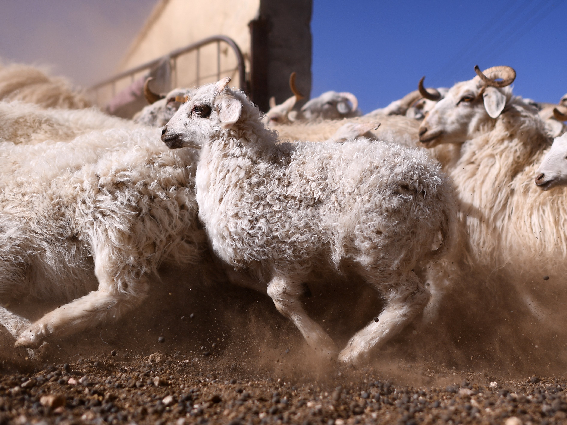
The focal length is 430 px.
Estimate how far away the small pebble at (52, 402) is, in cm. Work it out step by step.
Edge pixels: (39, 402), (65, 401)
Real size ≈ 12.9 cm
Size in pixels = sqrt((65 - 39)^2 + (402 - 401)^2) = 26 px
Depth = focal length * real size / size in pixels = 430 * 12.9 / 26 = 213.3 cm
